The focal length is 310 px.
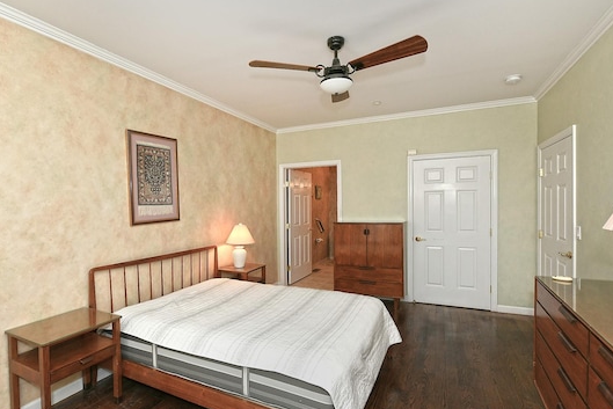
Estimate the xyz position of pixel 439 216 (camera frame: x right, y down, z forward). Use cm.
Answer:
(178, 16, 415)

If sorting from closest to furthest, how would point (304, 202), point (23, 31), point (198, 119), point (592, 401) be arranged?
point (592, 401)
point (23, 31)
point (198, 119)
point (304, 202)

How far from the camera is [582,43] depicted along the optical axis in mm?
2356

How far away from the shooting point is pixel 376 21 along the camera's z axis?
82.8 inches

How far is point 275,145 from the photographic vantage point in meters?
5.15

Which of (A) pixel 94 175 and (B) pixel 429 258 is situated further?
(B) pixel 429 258

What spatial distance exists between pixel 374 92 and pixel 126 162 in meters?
2.58

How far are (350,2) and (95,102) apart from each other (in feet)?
6.90

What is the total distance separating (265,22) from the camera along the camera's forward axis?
2.13 meters

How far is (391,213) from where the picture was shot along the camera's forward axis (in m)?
4.43

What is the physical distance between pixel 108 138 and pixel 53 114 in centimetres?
40

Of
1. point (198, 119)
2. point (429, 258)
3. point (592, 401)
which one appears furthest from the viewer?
point (429, 258)

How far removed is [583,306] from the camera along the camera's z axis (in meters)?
1.44

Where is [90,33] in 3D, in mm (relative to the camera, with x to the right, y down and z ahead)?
(-1556, -1237, 2317)

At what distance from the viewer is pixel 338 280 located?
423 centimetres

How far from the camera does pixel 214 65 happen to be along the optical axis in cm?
282

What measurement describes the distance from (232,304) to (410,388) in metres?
1.56

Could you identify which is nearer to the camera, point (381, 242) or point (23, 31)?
point (23, 31)

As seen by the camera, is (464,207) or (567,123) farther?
(464,207)

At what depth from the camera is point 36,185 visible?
2199 mm

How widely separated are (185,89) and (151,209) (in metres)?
1.32

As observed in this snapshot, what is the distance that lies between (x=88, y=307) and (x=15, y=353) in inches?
18.9

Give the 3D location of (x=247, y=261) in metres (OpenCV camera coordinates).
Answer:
(-0.82, 0.79, 4.38)
